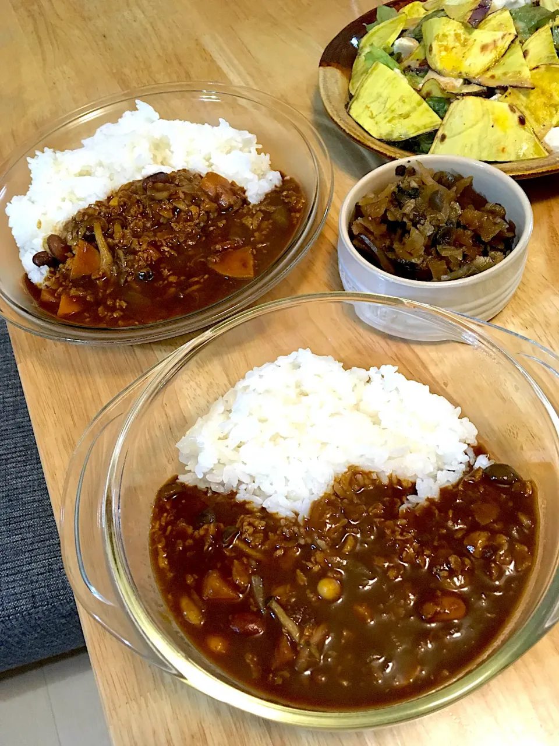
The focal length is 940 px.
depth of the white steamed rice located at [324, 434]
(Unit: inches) 18.2 inches
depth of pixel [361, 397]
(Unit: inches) 18.7 inches
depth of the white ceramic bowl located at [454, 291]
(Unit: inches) 18.7 inches
